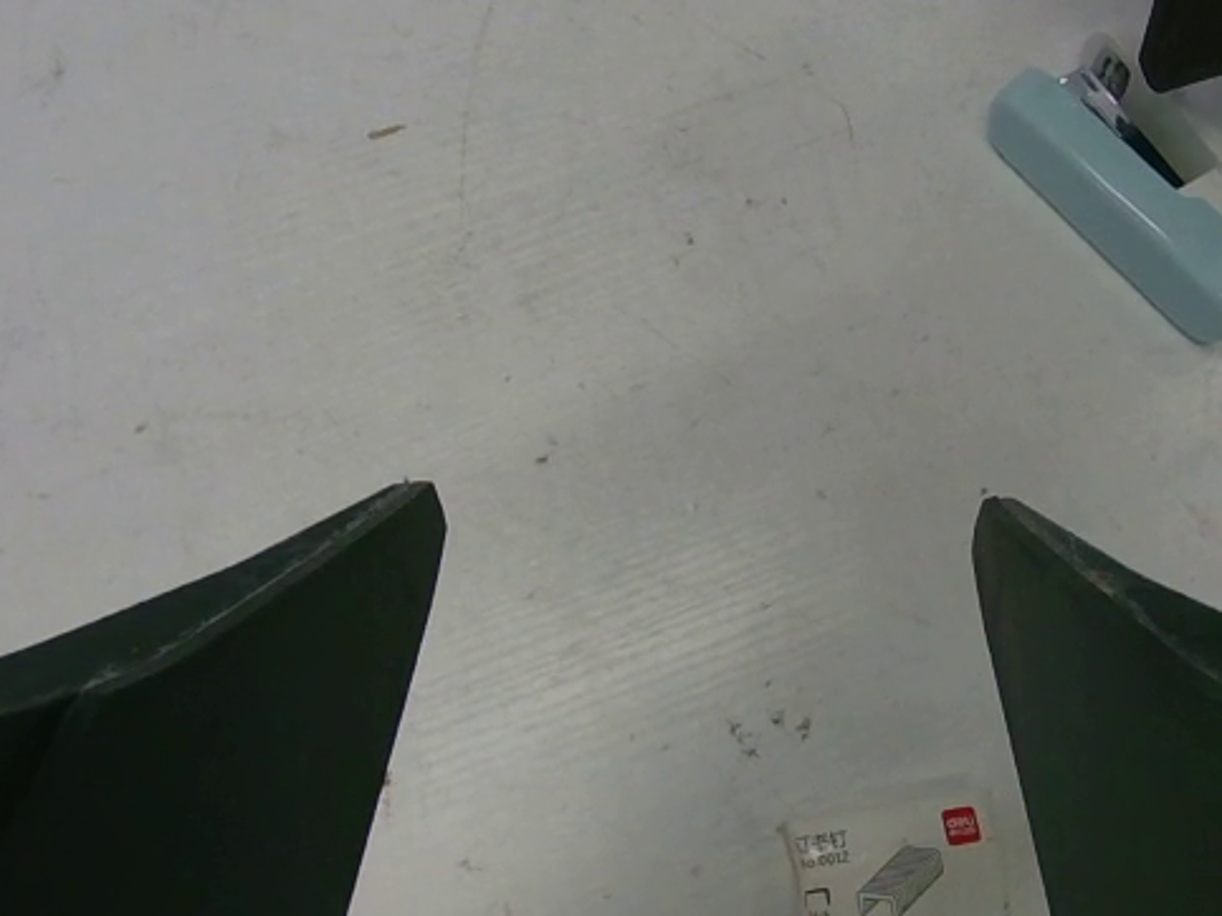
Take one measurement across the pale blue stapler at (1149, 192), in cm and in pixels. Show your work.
Real span ≈ 4.6 cm
Edge pixels: (1095, 249), (1206, 134)
Span in pixels = √((1206 − 1095)² + (249 − 134)²) = 160 px
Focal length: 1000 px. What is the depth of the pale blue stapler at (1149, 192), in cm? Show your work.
Depth = focal length × real span / span in pixels = 1000 × 4.6 / 160 = 28.8 cm
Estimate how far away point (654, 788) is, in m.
0.266
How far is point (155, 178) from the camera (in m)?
0.333
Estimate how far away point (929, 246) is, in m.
0.319
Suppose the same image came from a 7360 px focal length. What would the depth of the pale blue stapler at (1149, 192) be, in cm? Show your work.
Depth = focal length × real span / span in pixels = 7360 × 4.6 / 160 = 211.6 cm
